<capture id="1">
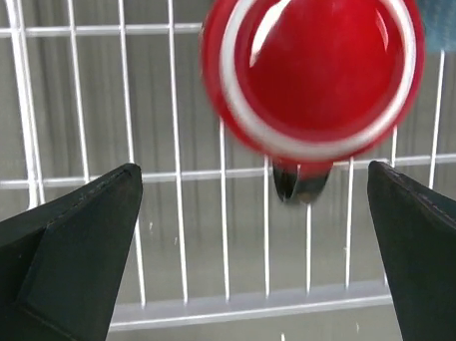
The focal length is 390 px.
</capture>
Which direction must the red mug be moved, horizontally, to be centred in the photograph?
left
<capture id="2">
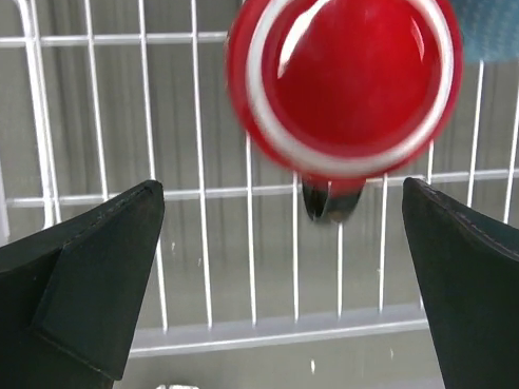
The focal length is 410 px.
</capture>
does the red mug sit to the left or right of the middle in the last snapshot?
right
